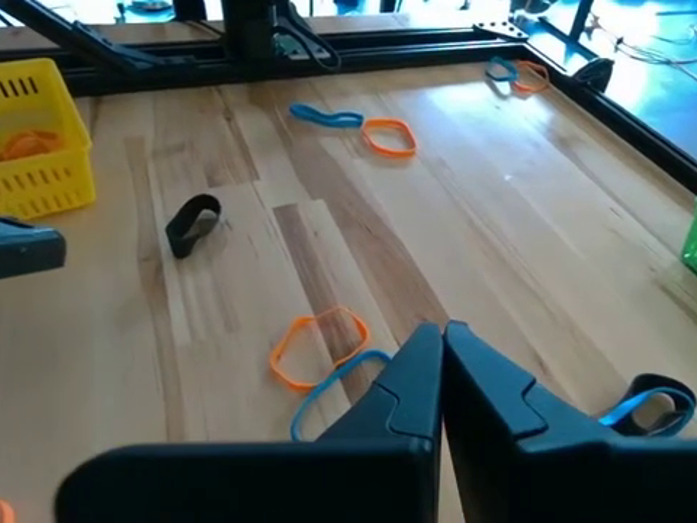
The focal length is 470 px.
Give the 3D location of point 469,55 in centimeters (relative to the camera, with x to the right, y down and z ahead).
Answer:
(16.4, -27.7, 61.8)

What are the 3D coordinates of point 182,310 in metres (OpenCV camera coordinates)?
(-0.108, 0.032, 0.323)

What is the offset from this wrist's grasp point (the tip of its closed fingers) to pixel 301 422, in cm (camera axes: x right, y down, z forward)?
(-4.9, 7.2, 16.4)

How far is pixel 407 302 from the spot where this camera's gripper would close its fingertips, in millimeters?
226

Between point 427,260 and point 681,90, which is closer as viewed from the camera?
point 427,260

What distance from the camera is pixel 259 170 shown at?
0.432 meters

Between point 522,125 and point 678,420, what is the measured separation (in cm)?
35.8

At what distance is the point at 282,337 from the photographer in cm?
31.0

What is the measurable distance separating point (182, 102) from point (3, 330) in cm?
29.0

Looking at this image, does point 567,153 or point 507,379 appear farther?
point 567,153

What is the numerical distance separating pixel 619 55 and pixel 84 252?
3414 millimetres

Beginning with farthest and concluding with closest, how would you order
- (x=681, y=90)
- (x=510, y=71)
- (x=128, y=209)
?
(x=681, y=90) > (x=510, y=71) > (x=128, y=209)

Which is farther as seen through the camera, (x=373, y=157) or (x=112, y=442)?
(x=373, y=157)

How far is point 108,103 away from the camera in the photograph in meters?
0.499

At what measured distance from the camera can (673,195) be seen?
439 millimetres

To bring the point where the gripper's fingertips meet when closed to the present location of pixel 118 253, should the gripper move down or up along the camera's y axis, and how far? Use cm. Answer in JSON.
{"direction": "up", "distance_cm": 2.4}

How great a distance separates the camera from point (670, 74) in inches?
106.07

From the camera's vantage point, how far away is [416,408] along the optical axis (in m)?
0.064

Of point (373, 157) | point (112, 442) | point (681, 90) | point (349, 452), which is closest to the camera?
point (349, 452)

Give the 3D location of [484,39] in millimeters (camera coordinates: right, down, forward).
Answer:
(194, -317, 653)

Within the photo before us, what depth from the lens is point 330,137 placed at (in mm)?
476

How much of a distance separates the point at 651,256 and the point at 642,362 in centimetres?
11.9

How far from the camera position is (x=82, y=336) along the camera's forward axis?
0.306 metres

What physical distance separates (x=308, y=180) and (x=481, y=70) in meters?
0.335

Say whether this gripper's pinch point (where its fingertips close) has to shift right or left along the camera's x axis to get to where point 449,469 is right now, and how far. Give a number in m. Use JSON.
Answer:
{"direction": "right", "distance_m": 0.032}

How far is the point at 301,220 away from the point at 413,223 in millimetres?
92

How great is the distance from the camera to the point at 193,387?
285 millimetres
